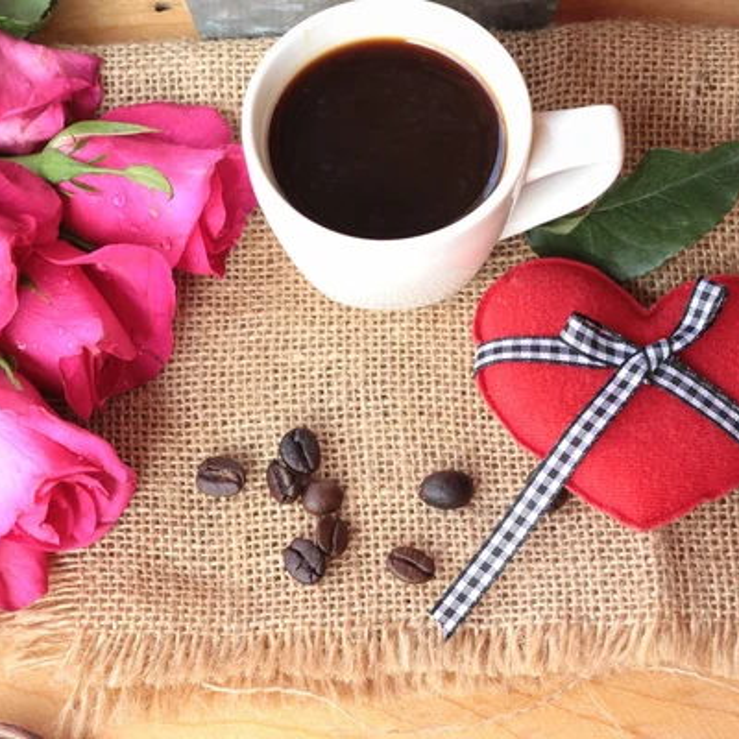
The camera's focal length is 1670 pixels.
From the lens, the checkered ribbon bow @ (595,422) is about 445 mm away.
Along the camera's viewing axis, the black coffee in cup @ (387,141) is 429 mm out.
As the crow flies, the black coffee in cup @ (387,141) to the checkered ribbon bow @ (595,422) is 93 mm.
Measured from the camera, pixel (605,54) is 482 mm away.
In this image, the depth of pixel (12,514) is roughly 426 mm.
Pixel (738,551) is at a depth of 463 mm.
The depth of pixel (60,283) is 434 mm.
